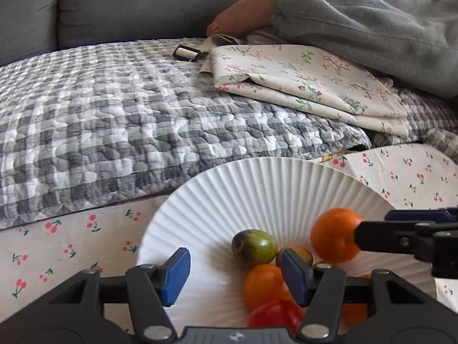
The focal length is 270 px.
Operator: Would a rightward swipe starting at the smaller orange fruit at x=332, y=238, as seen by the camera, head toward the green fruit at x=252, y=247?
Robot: no
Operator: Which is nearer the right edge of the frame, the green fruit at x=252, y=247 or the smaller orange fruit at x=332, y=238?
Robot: the smaller orange fruit
